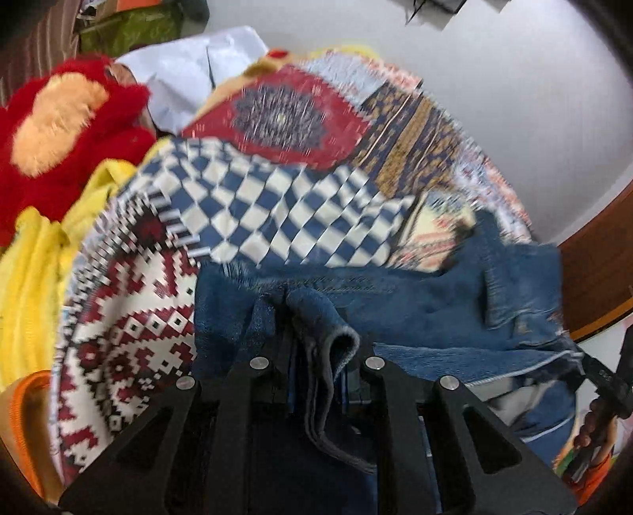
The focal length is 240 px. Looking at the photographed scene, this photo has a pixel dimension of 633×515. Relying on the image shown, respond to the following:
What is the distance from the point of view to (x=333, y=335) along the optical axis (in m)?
0.082

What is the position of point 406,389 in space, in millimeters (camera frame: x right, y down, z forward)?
(28, 42, 64)

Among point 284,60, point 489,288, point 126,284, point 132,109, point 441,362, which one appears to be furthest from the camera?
point 284,60

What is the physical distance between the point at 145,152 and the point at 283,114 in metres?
0.177

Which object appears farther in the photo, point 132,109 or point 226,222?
point 132,109

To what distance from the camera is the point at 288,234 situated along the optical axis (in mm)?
163

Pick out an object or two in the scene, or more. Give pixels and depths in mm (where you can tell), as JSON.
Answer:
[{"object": "patchwork bedspread", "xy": [277, 206], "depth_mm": 155}, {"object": "red plush toy", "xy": [59, 131]}, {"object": "white pillow", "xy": [190, 71], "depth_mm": 340}]

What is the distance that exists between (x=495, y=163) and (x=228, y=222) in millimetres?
1624

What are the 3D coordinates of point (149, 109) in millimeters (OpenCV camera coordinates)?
(-261, -229, 265)

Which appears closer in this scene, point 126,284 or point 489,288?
point 126,284

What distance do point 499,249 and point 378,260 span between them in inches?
4.49

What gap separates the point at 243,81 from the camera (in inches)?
10.31

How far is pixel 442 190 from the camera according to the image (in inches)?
9.14

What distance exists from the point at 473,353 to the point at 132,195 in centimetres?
25.1

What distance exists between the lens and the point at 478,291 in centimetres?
16.0

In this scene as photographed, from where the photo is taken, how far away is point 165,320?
0.115 meters

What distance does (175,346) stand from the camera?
4.54 inches

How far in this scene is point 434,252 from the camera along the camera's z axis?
198mm
